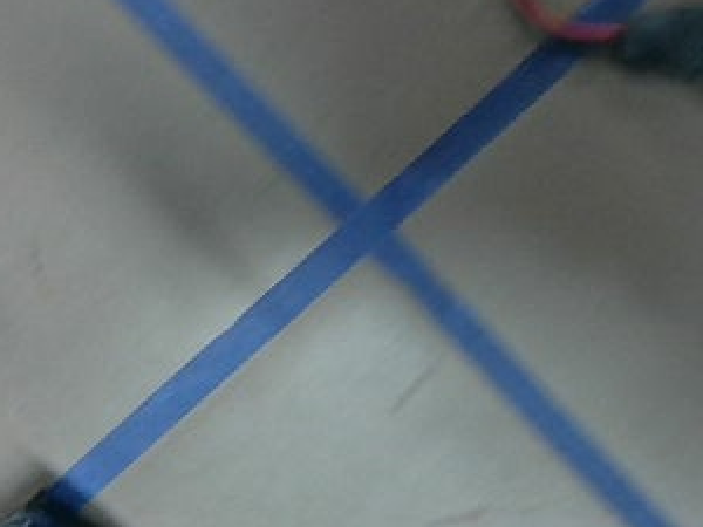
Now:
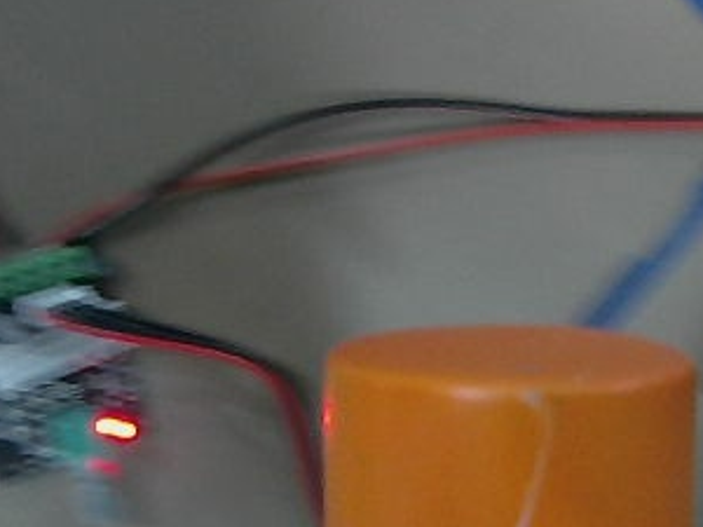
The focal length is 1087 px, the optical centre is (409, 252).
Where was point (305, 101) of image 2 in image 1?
out of view
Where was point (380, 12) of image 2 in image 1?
out of view
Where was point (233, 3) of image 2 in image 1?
out of view
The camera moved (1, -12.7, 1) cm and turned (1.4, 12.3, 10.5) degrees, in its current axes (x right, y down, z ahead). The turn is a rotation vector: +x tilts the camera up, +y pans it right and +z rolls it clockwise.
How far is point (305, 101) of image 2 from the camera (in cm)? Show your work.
In image 1: out of view, so can't triangulate
Depth: about 26.9 cm
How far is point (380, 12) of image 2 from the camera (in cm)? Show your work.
In image 1: out of view, so can't triangulate
Depth: about 27.3 cm
